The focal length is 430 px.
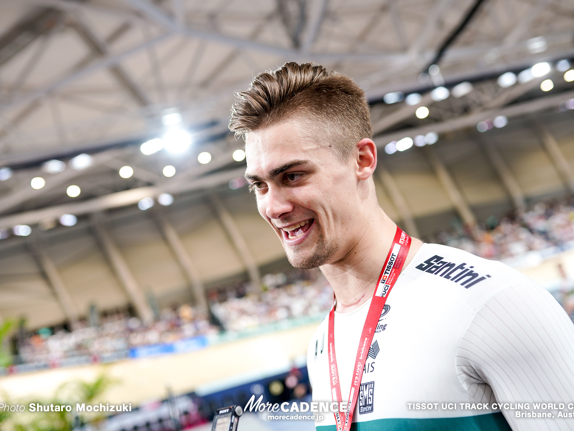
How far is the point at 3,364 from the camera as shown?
5.81m

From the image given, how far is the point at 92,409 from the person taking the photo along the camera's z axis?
82.6 inches

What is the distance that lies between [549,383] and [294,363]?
32.8 feet

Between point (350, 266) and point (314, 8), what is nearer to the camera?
point (350, 266)

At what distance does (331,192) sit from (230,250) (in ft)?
72.4

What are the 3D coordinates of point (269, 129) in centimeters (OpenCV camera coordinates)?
(-5, -24, 119)

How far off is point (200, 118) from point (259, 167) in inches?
586

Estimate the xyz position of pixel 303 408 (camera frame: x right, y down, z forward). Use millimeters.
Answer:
(53, 612, 1371)

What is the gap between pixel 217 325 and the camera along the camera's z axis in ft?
46.6

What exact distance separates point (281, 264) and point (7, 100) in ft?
49.4

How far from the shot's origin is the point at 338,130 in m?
1.17

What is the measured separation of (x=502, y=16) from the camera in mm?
16005

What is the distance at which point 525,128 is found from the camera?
994 inches

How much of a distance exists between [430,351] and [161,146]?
11426 mm

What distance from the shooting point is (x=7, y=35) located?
9.55m

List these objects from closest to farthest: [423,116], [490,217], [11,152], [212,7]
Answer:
[212,7] < [11,152] < [423,116] < [490,217]

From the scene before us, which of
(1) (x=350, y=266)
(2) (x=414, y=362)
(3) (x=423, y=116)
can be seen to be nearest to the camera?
(2) (x=414, y=362)

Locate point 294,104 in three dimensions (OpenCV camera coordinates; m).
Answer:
(0.02, -0.30, 1.18)

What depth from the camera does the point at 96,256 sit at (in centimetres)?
2179

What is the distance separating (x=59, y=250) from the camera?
21.5 metres

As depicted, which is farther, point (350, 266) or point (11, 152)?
point (11, 152)

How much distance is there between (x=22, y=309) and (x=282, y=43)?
17.6 m

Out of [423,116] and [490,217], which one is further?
[490,217]
